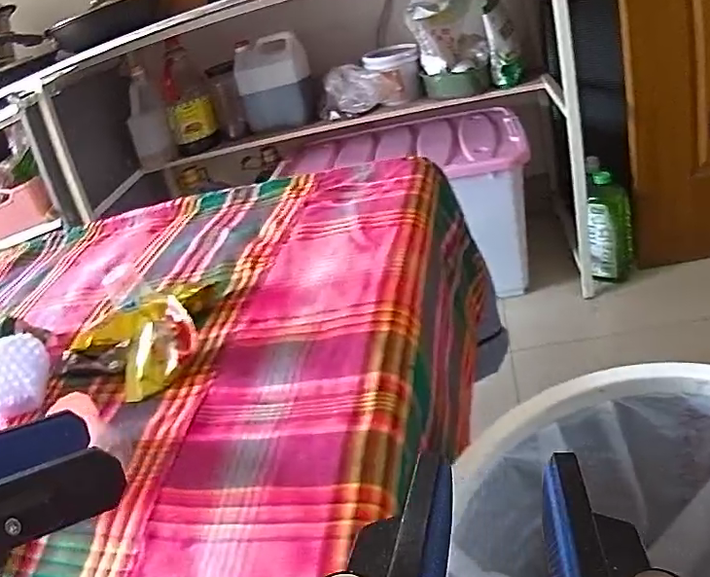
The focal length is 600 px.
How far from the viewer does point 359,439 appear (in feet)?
0.900

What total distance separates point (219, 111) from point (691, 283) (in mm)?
1137

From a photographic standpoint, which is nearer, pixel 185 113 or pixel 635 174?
pixel 635 174

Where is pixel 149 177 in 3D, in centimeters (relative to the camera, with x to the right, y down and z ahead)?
(-53.6, -28.2, 146.0)

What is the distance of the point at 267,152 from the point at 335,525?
128.0 cm

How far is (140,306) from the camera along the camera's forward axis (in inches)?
16.45

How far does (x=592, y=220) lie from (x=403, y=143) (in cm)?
42.8

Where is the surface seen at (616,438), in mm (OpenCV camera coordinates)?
(152, 89, 321)

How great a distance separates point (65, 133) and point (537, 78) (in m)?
1.031

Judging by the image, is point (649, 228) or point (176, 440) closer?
point (176, 440)

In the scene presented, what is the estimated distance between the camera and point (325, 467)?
0.265 meters

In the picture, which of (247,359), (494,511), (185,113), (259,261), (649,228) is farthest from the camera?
(185,113)

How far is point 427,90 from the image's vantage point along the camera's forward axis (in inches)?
50.19

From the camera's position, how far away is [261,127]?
136.8 cm

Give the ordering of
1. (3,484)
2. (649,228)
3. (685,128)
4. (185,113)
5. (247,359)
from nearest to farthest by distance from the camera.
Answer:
1. (3,484)
2. (247,359)
3. (685,128)
4. (649,228)
5. (185,113)

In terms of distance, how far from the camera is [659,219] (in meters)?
1.126

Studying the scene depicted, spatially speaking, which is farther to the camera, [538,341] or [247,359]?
[538,341]

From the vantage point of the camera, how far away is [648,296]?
1.107 metres

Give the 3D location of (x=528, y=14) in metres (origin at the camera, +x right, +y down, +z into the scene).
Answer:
(0.374, -0.648, 1.254)

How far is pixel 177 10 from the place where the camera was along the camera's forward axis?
1273mm

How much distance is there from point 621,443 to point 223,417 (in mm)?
232

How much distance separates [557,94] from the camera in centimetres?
108.3

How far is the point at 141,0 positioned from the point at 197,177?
0.489m
